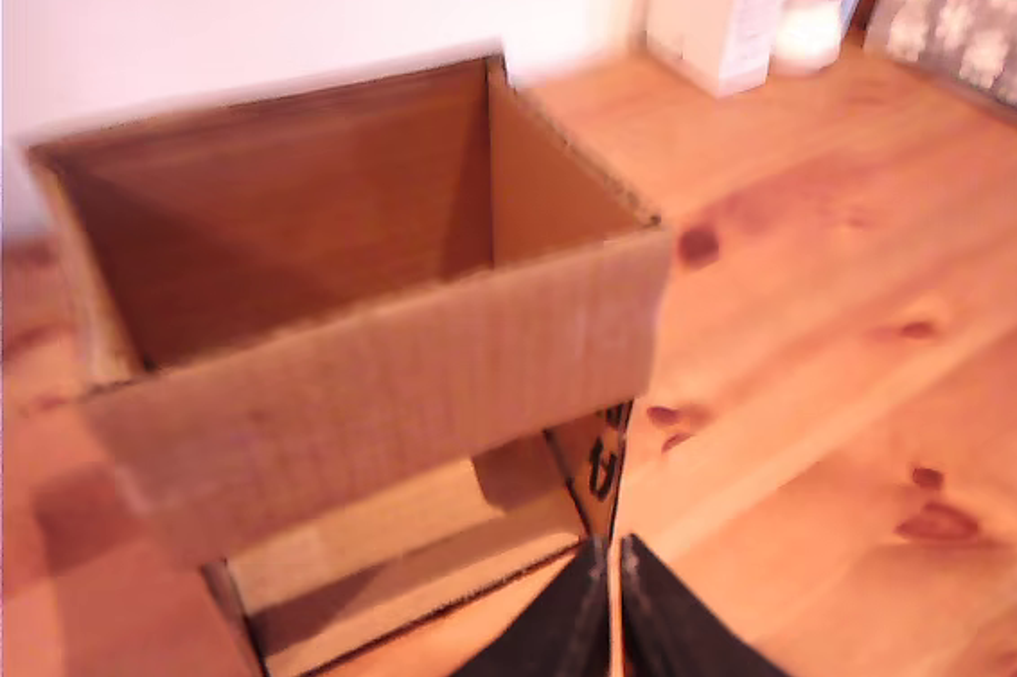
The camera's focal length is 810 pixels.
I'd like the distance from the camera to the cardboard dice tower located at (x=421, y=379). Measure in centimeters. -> 21.6 cm
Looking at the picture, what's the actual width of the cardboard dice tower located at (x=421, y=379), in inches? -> 5.9 in
